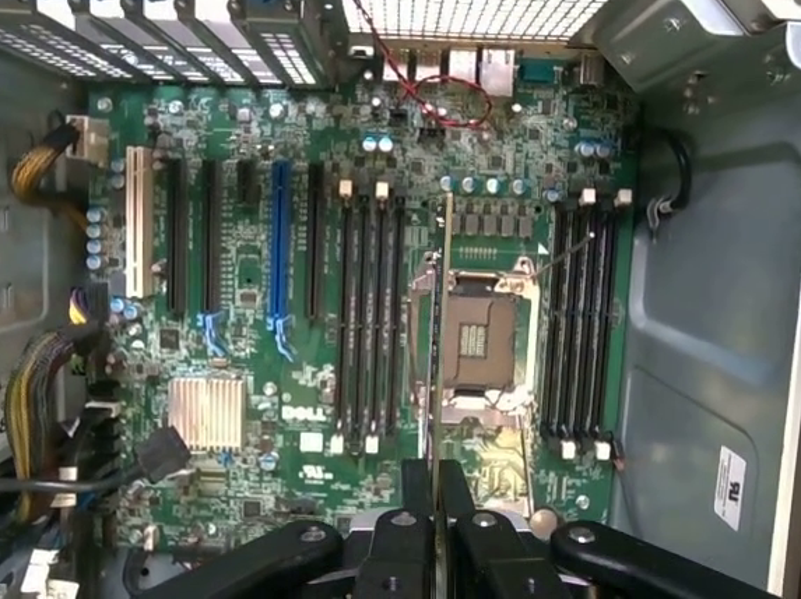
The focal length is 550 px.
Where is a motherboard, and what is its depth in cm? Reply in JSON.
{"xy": [330, 267], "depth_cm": 32.8}
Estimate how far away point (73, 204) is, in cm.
31.6
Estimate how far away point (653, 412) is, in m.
0.29
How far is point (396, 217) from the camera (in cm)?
32.3
